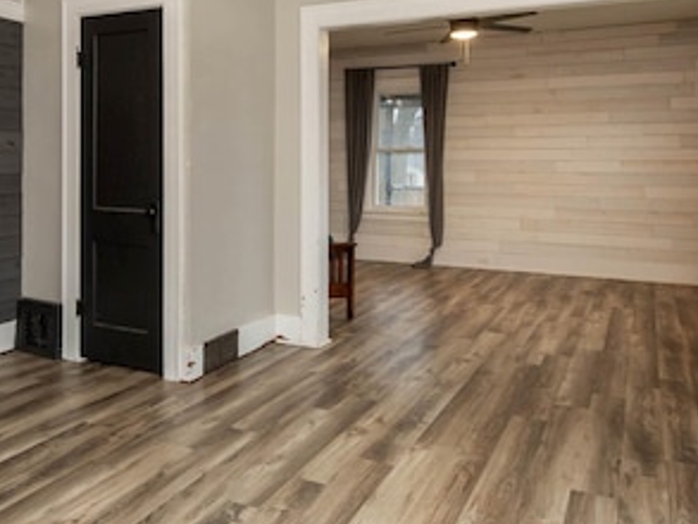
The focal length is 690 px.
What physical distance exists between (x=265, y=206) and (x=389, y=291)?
2.62 m

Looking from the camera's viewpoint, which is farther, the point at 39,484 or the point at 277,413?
the point at 277,413

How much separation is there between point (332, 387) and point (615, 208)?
5.03 m

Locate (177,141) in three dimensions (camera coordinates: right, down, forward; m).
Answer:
(-1.00, -0.69, 3.81)

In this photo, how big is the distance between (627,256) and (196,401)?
18.7ft

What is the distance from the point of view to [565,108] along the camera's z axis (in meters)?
7.92

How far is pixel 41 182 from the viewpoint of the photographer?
4.25 meters

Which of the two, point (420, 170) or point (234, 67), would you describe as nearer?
point (234, 67)

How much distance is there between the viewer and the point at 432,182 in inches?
333

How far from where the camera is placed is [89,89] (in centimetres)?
402

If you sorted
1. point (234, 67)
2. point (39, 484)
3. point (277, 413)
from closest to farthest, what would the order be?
point (39, 484) → point (277, 413) → point (234, 67)

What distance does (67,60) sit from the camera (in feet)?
13.2

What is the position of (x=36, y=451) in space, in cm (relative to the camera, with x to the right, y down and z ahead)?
(-136, 82, 291)

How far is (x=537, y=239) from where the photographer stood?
825 centimetres

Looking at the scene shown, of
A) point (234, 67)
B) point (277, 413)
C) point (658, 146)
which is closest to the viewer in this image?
point (277, 413)

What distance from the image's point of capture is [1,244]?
4207 millimetres

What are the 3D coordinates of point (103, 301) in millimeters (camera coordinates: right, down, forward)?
(-1531, 242, 4130)

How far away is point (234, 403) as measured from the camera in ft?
12.0

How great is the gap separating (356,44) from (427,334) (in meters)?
4.24

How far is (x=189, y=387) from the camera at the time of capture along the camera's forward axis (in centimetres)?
386

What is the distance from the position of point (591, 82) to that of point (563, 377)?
4.53 metres

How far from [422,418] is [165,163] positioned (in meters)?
1.95

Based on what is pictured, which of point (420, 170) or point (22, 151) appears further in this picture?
point (420, 170)
